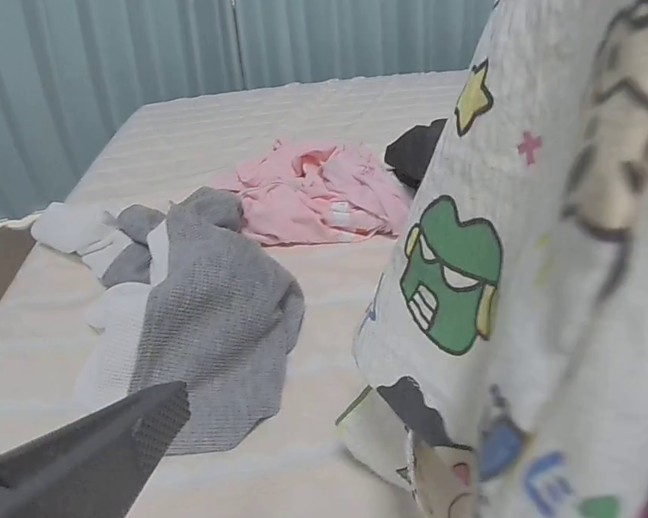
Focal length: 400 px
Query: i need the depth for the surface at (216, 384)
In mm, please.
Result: 291
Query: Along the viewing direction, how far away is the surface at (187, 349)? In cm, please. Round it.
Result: 29
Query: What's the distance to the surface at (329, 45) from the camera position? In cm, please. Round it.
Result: 140
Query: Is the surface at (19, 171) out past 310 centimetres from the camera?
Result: No.
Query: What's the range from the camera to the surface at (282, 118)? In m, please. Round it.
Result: 0.88
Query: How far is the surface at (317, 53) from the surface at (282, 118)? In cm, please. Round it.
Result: 71
